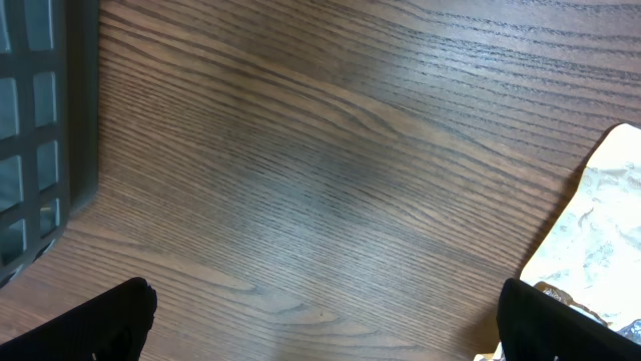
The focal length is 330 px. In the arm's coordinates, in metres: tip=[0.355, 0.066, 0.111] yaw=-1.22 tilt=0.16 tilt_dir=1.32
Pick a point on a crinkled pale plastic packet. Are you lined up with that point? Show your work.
Crinkled pale plastic packet: at (586, 259)
Where the gripper would land: (344, 170)
Offset right in the image: about 0.146 m
Offset up in the image: about -0.045 m
Image right, in the arm's axes = (cos(yaw), sin(yaw)) = (cos(-1.22), sin(-1.22)) = (0.344, -0.939)
Image up, in the arm's axes = (-sin(yaw), cos(yaw)) = (0.939, 0.344)
Move = offset right * image right + offset up * image up = 0.146 * (0.344, -0.939) + (-0.045) * (0.939, 0.344) = (0.008, -0.153) m
Target = tip + move = (0.355, 0.066) + (0.008, -0.153) = (0.363, -0.087) m
Distance to move = sqrt(0.008^2 + (-0.153)^2) = 0.153 m
Lined up (within 0.02 m)? 0.153 >= 0.02, so no
